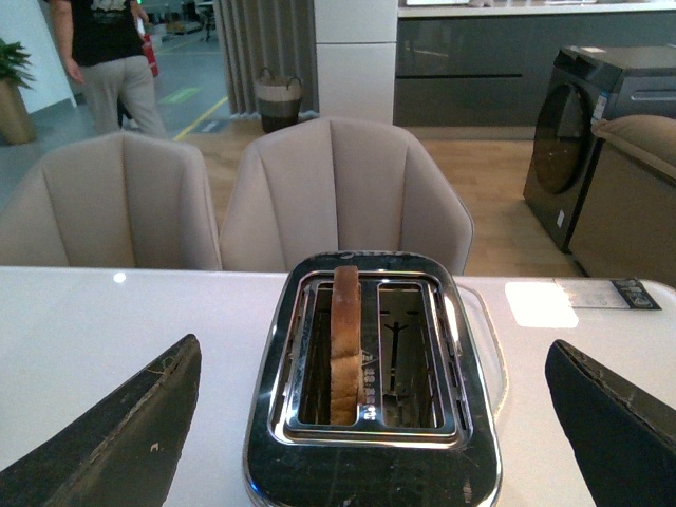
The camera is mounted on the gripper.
Which would be closer to the fingertips, the toaster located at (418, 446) or the bread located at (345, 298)?
(A) the bread
(B) the toaster
B
